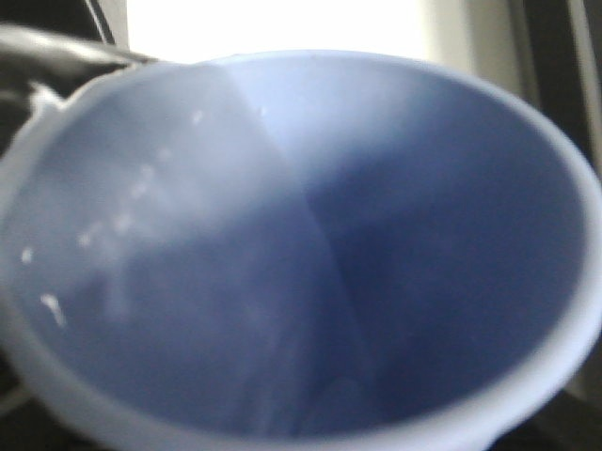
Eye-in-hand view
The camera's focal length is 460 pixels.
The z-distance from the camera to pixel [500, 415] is 2.7in.
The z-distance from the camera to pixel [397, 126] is 4.3in.
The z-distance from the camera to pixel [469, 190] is 4.0in.
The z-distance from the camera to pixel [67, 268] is 3.7in.
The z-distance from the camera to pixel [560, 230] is 3.3in.
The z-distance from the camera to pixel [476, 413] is 2.7in.
